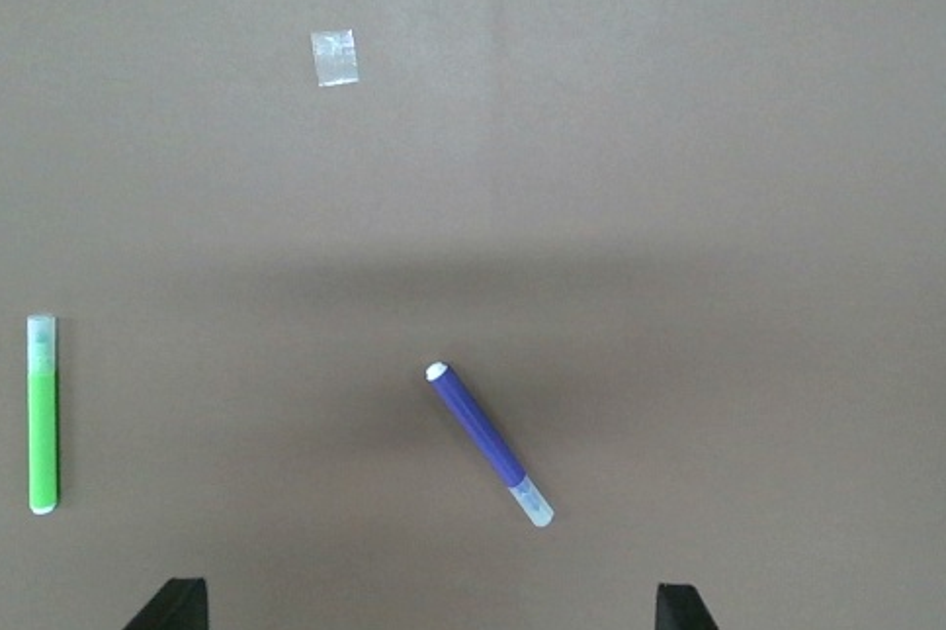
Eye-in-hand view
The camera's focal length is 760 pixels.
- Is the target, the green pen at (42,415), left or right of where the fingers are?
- For the green pen at (42,415), it's left.
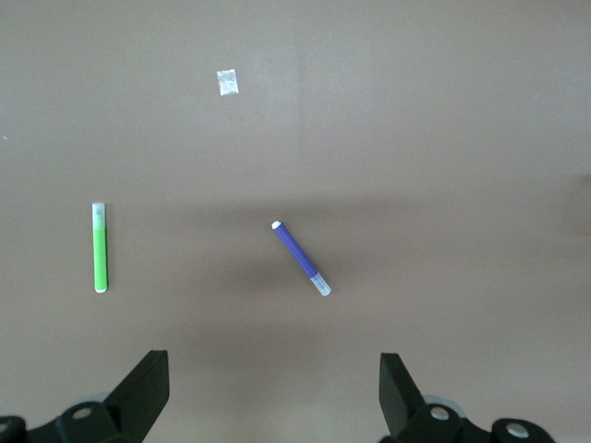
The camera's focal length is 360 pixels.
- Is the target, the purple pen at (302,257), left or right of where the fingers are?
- For the purple pen at (302,257), it's right.
